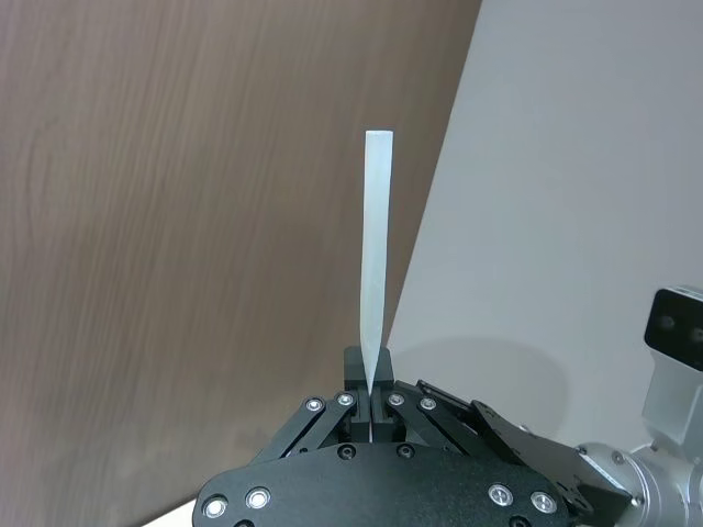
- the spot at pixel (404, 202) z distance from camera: 77.2 cm.
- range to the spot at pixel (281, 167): 48.5 cm.
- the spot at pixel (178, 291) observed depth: 41.8 cm.
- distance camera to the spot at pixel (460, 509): 12.3 cm.
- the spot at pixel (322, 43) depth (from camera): 48.3 cm.
